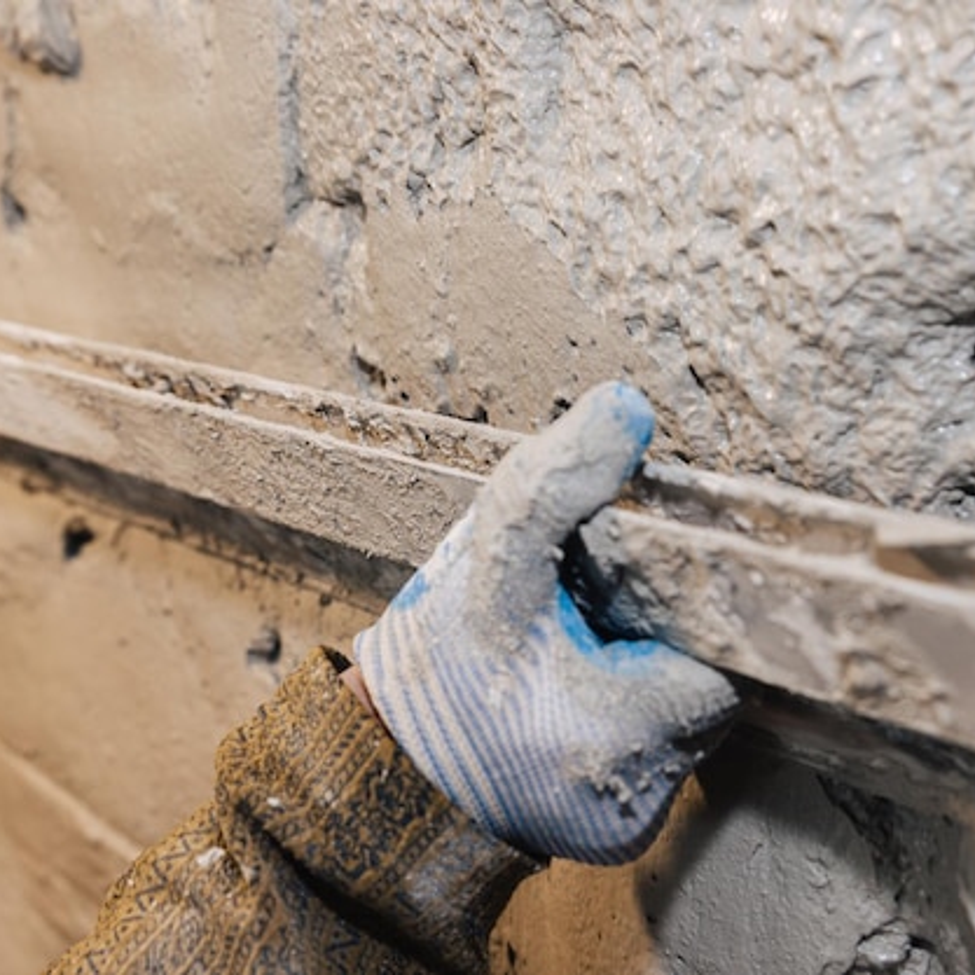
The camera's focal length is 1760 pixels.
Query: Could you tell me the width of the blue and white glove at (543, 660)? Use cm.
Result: roughly 10.5 centimetres
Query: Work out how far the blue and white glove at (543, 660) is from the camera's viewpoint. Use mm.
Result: Estimated at 532 millimetres.
